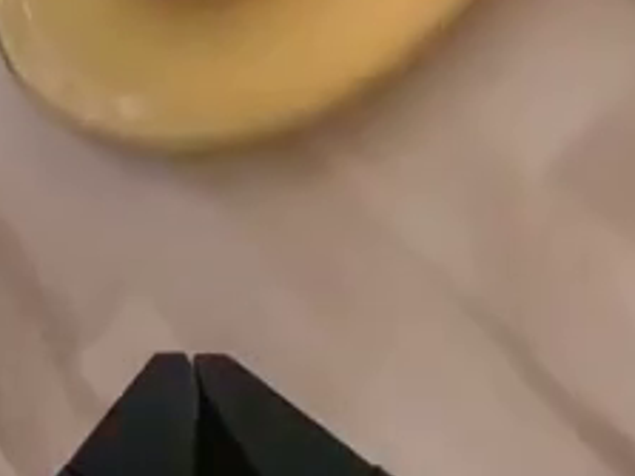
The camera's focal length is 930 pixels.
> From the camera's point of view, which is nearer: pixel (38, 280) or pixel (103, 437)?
That's pixel (103, 437).
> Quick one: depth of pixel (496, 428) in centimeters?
That's 32.0 cm.
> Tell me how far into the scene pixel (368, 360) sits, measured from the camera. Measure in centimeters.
That's 34.0 cm.
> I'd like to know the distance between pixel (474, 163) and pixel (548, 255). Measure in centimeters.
That's roughly 4.2 cm.
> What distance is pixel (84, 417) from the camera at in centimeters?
37.1 cm, roughly.
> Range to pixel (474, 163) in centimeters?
Roughly 34.9 cm.
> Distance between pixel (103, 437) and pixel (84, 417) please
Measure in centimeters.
Roughly 30.7 cm.
